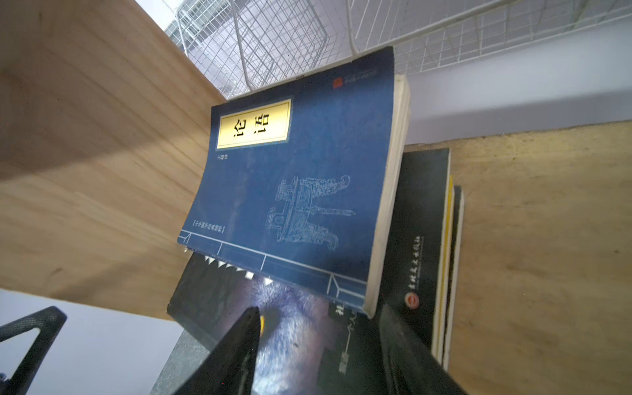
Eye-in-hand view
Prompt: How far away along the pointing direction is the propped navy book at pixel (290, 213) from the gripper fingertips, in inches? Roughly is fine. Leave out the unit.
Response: 2

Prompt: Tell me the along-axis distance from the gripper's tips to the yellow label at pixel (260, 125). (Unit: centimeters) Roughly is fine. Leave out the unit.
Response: 12

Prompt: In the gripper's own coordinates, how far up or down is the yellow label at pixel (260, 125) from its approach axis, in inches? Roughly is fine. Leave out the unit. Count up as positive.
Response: 2

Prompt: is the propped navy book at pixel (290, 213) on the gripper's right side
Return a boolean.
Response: False

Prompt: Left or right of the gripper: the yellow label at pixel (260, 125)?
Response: left

